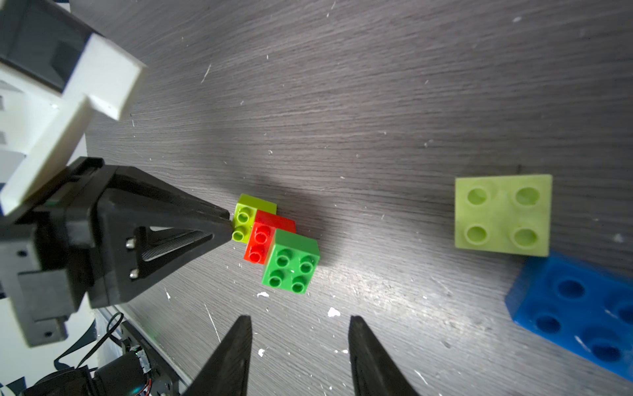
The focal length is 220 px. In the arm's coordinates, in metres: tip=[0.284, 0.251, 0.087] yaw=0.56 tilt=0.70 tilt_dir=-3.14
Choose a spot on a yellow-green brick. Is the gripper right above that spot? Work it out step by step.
Yellow-green brick: pixel (249, 204)
Where the gripper would land: (367, 268)
Offset right in the image: about -0.088 m
Offset up in the image: about 0.036 m
Image right, in the arm's axes = (cos(yaw), sin(yaw)) = (cos(0.56), sin(0.56)) = (0.847, 0.531)
Image up, in the arm's axes = (-sin(yaw), cos(yaw)) = (-0.531, 0.847)
Move = offset right * image right + offset up * image up = -0.088 * (0.847, 0.531) + 0.036 * (-0.531, 0.847) = (-0.094, -0.016) m
Target = tip + move = (0.284, 0.251) + (-0.094, -0.016) = (0.190, 0.235) m
Length of the move = sqrt((-0.094)^2 + (-0.016)^2) = 0.095 m
Lined up (within 0.02 m)? 0.095 >= 0.02, so no
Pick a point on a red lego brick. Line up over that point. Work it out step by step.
Red lego brick: pixel (269, 221)
Where the gripper would land: (367, 268)
Offset right in the image: about -0.064 m
Offset up in the image: about 0.027 m
Image right, in the arm's axes = (cos(yaw), sin(yaw)) = (cos(0.56), sin(0.56)) = (0.847, 0.531)
Image up, in the arm's axes = (-sin(yaw), cos(yaw)) = (-0.531, 0.847)
Move = offset right * image right + offset up * image up = -0.064 * (0.847, 0.531) + 0.027 * (-0.531, 0.847) = (-0.069, -0.011) m
Target = tip + move = (0.284, 0.251) + (-0.069, -0.011) = (0.215, 0.240) m
Length of the move = sqrt((-0.069)^2 + (-0.011)^2) = 0.070 m
Lined up to begin with (within 0.02 m)? 0.070 >= 0.02, so no
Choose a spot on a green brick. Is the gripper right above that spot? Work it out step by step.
Green brick: pixel (502, 205)
Where the gripper would land: (367, 268)
Offset right in the image: about 0.065 m
Offset up in the image: about 0.049 m
Image right, in the arm's axes = (cos(yaw), sin(yaw)) = (cos(0.56), sin(0.56)) = (0.847, 0.531)
Image up, in the arm's axes = (-sin(yaw), cos(yaw)) = (-0.531, 0.847)
Move = offset right * image right + offset up * image up = 0.065 * (0.847, 0.531) + 0.049 * (-0.531, 0.847) = (0.029, 0.076) m
Target = tip + move = (0.284, 0.251) + (0.029, 0.076) = (0.313, 0.327) m
Length of the move = sqrt(0.029^2 + 0.076^2) = 0.081 m
Lined up (within 0.02 m)? 0.081 >= 0.02, so no
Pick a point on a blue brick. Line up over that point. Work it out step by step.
Blue brick: pixel (568, 300)
Where the gripper would land: (367, 268)
Offset right in the image: about 0.087 m
Offset up in the image: about 0.015 m (as if seen from straight overhead; perspective puts the point's pixel below the landing spot)
Image right, in the arm's axes = (cos(yaw), sin(yaw)) = (cos(0.56), sin(0.56)) = (0.847, 0.531)
Image up, in the arm's axes = (-sin(yaw), cos(yaw)) = (-0.531, 0.847)
Move = offset right * image right + offset up * image up = 0.087 * (0.847, 0.531) + 0.015 * (-0.531, 0.847) = (0.066, 0.059) m
Target = tip + move = (0.284, 0.251) + (0.066, 0.059) = (0.350, 0.310) m
Length of the move = sqrt(0.066^2 + 0.059^2) = 0.089 m
Lined up to begin with (within 0.02 m)? 0.089 >= 0.02, so no
